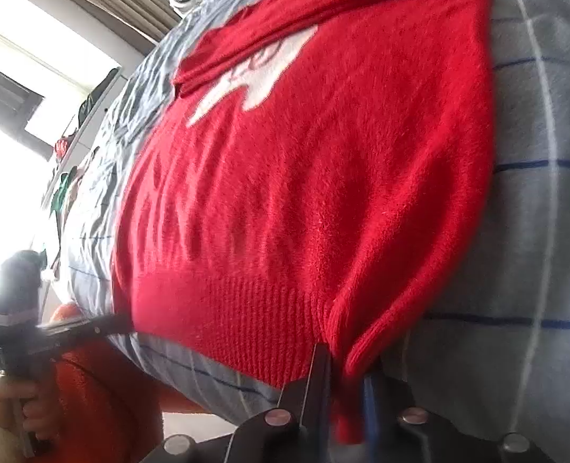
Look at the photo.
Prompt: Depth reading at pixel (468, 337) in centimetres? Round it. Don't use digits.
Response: Nine centimetres

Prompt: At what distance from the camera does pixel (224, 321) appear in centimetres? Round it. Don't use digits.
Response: Sixteen centimetres

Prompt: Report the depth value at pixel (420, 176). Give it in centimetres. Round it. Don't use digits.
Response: Ten centimetres

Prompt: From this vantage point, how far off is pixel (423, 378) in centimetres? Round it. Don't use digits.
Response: Ten centimetres

